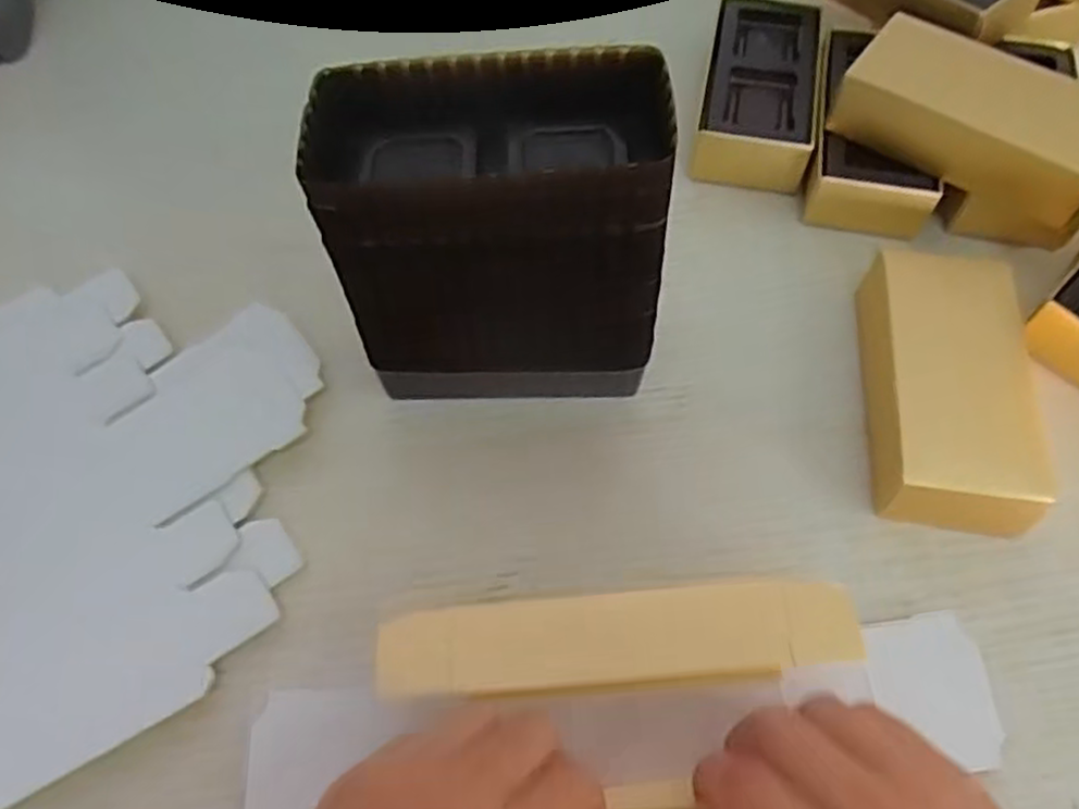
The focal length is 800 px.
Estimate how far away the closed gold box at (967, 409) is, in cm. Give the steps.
Opposite edges: (941, 254), (967, 532)
Real size: about 11.3 cm
Apparent size = sqrt((967 - 941)^2 + (532 - 254)^2) = 279 px
Distance = focal length * real size / apparent size = 800 * 11.3 / 279 = 32.4 cm
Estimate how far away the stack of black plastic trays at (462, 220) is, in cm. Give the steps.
Opposite edges: (295, 173), (674, 173)
Real size: about 14.3 cm
Apparent size = 674 - 295 = 379 px
Distance = focal length * real size / apparent size = 800 * 14.3 / 379 = 30.2 cm
